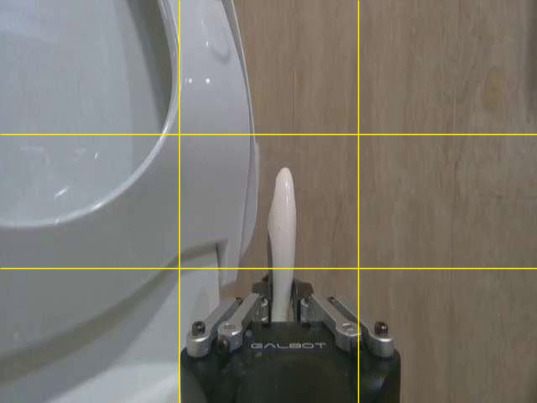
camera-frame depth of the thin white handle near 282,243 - 8.2 inches.
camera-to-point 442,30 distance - 17.1 inches.
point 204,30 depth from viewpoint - 10.6 inches.
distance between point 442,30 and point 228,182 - 16.0 inches.
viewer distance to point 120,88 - 9.8 inches.
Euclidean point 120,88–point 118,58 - 0.8 inches.
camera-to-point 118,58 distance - 9.9 inches.
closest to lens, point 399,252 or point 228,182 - Point 228,182.
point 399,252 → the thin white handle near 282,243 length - 13.8 inches.
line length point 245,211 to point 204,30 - 5.7 inches.
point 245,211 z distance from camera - 12.0 inches.
